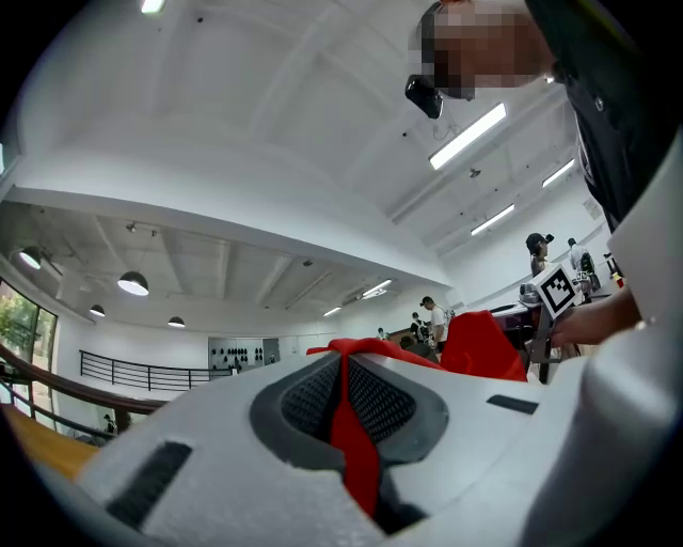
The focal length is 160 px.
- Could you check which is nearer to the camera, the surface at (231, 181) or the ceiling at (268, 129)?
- The nearer one is the surface at (231, 181).
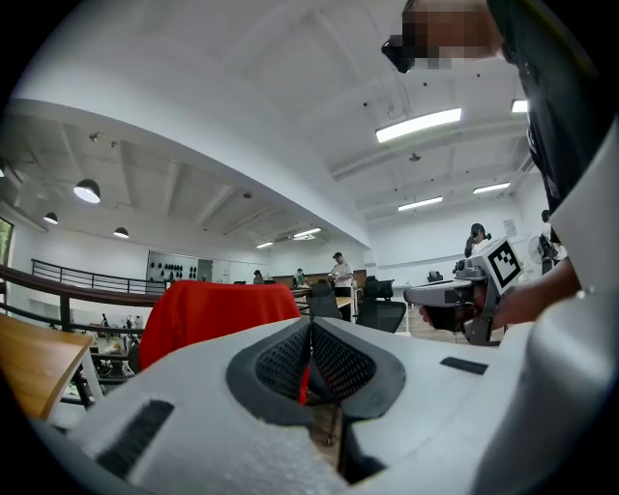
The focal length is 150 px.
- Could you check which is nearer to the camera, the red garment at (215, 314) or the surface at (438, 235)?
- The nearer one is the red garment at (215, 314).
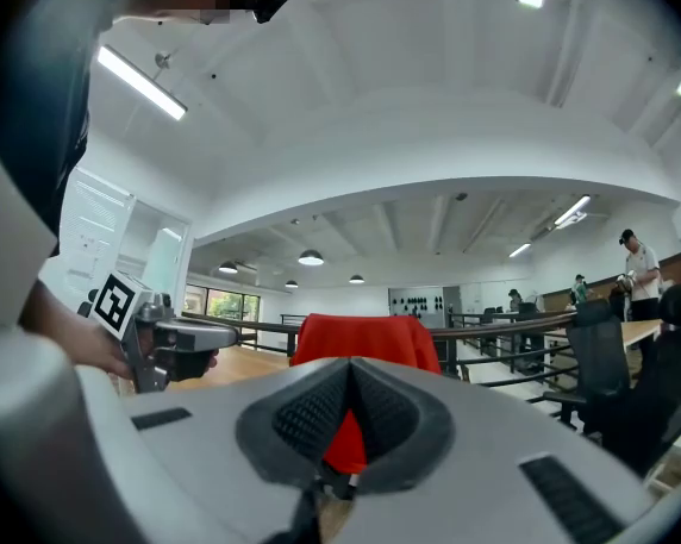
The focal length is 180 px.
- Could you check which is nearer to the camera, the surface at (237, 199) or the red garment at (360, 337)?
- The nearer one is the red garment at (360, 337).
